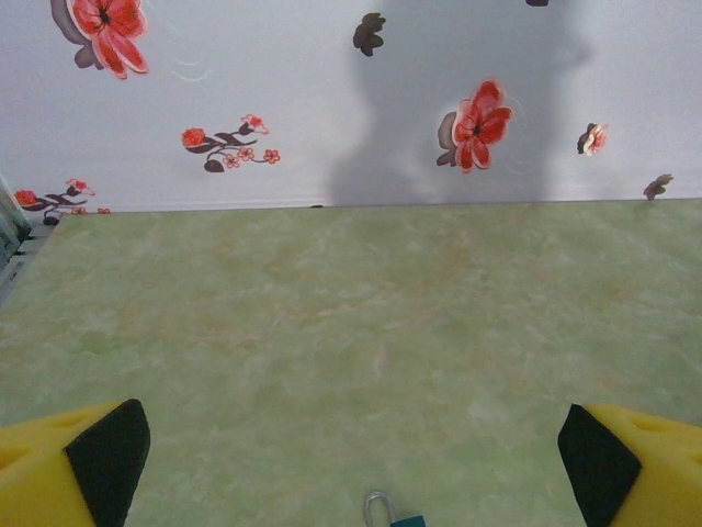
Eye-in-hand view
Prompt: What's the distance from my viewpoint to the surface at (x=249, y=413)? (Unit: cm)
Response: 37.5 centimeters

Prompt: Let me know the depth of the surface at (x=603, y=225). (Unit: cm)
Response: 57.6 centimeters

Prompt: Looking at this photo, would you say the surface at (x=638, y=220) is nearer to the camera than the surface at (x=557, y=367)?
Response: No

Prompt: Can you estimate how far the surface at (x=603, y=225) is from the surface at (x=249, y=413)? (Unit: cm)
Response: 50.7 centimeters

